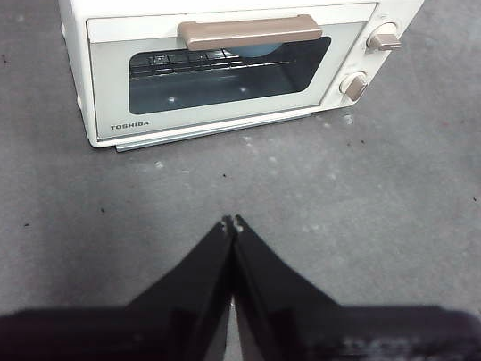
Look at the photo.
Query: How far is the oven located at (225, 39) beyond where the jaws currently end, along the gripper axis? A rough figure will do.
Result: 25 centimetres
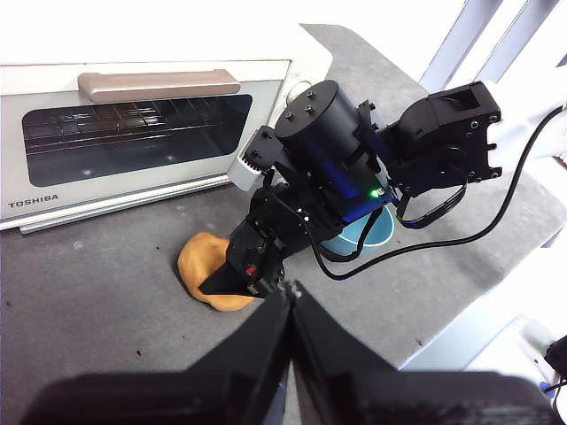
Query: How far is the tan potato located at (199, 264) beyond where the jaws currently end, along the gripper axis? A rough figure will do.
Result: 25 centimetres
